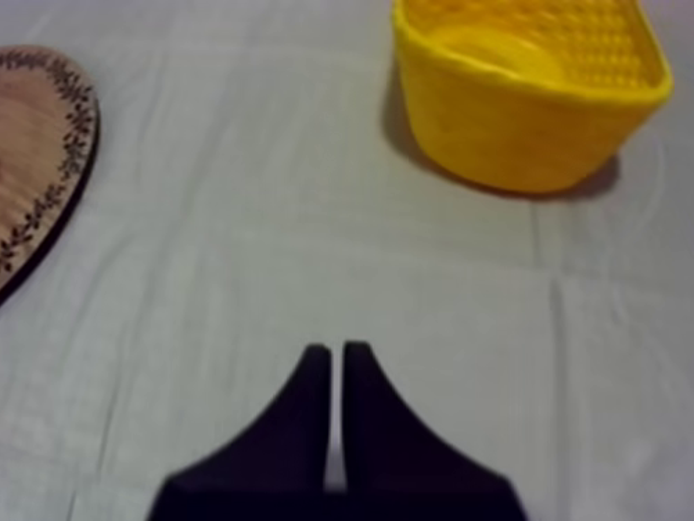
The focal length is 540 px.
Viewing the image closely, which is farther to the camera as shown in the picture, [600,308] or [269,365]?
[600,308]

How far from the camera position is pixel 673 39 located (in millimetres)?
495

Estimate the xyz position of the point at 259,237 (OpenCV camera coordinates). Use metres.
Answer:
(-0.051, -0.014, 0.316)

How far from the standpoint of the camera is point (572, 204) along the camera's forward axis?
1.136 feet

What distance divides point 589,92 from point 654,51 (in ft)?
0.320

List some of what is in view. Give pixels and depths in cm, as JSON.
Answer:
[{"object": "banana", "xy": [502, 47], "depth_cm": 42.8}]

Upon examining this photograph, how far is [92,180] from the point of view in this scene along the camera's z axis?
13.06 inches

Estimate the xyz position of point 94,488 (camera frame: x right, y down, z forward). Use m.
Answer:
(-0.126, 0.114, 0.231)

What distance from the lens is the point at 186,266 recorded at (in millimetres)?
302

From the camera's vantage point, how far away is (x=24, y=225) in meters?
0.298

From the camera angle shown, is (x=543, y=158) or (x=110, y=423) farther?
(x=543, y=158)

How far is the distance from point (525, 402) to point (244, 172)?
22.1 centimetres

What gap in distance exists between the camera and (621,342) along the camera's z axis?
0.291 metres

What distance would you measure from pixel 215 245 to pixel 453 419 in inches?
6.55

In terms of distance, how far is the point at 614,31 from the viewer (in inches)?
13.92

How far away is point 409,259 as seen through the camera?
0.314 m

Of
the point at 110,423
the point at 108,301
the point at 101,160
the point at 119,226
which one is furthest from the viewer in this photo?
the point at 101,160

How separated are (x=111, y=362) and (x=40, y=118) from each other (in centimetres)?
21.1
